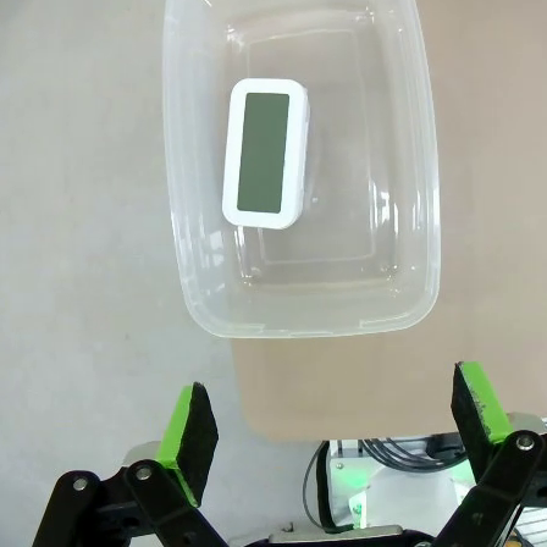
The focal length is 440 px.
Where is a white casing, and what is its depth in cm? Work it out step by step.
Location: (298, 120)
Edges: (260, 228), (271, 79)
Span in the image = sqrt((271 - 260)**2 + (228 - 79)**2) = 149 px
Physical span ~ 13.6 cm
Depth = focal length * physical span / span in the image = 440 * 13.6 / 149 = 40.2 cm
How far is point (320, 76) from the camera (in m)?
0.423
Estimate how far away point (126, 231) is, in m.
0.666
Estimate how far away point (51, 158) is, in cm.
64.3
